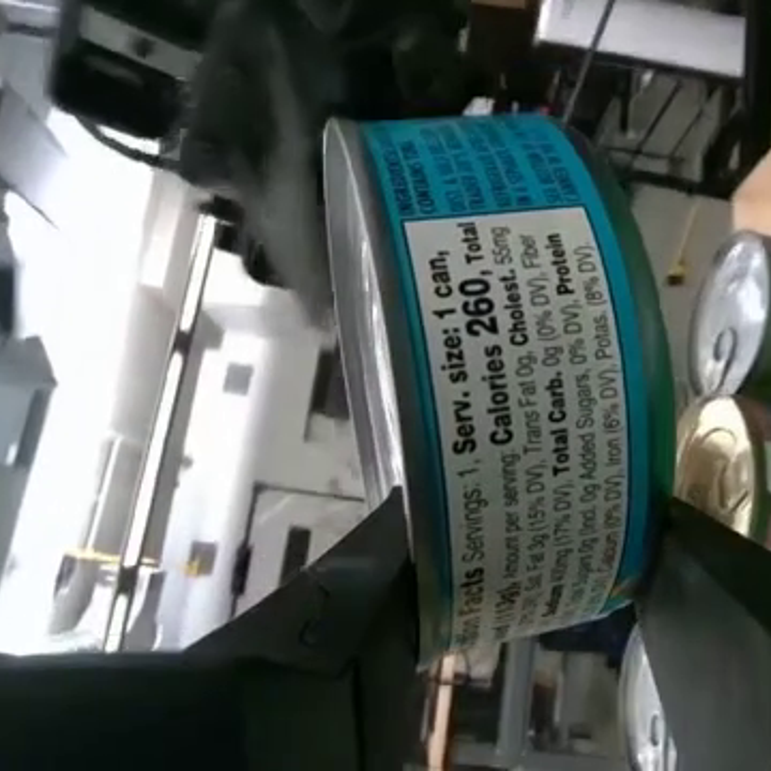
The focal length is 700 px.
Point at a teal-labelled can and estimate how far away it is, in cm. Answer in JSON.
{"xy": [506, 367], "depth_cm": 7.9}
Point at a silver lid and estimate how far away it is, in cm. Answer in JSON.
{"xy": [731, 318], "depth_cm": 33.0}
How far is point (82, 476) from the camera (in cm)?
348.1
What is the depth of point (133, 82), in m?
0.196
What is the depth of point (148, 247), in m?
3.515
